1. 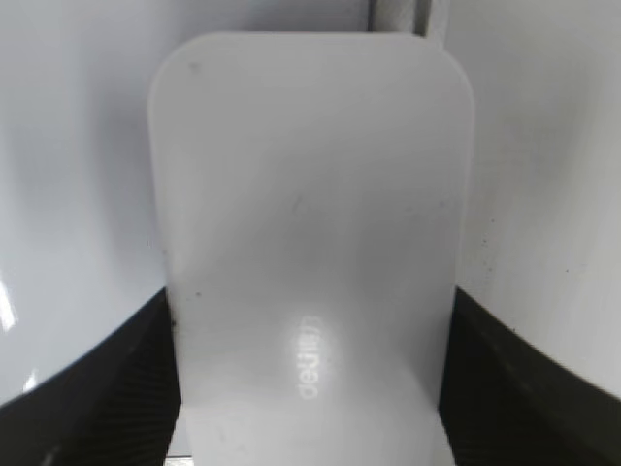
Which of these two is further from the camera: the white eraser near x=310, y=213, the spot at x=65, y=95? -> The spot at x=65, y=95.
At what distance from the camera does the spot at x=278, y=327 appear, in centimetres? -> 10.4 cm.
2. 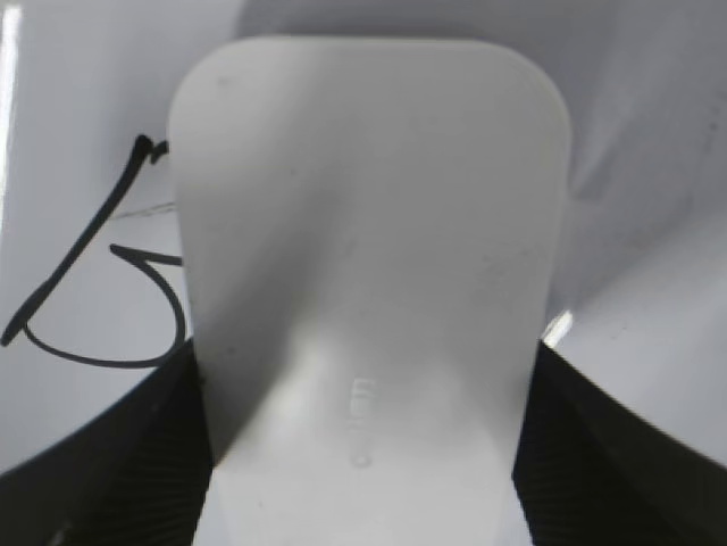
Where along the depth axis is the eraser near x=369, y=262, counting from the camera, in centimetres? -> 9.8 cm.
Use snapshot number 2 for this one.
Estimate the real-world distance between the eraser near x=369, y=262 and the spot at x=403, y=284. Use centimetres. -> 0.7 cm.
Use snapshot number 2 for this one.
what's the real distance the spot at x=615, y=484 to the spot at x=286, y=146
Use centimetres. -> 6.8 cm.
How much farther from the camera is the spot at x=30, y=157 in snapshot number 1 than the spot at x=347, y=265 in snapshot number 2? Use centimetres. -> 2.5 cm.
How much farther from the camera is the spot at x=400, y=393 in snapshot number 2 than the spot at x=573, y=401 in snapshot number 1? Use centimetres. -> 3.6 cm.
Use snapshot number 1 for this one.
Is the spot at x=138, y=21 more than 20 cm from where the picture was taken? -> No.
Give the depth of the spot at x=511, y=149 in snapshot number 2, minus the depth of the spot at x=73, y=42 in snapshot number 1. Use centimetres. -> -2.1 cm.
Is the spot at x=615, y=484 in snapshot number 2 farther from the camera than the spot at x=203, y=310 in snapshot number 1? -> No.
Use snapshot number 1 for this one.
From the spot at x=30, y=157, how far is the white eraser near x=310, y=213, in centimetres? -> 7.8 cm.
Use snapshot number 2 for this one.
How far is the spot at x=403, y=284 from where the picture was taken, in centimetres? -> 9.9 cm.
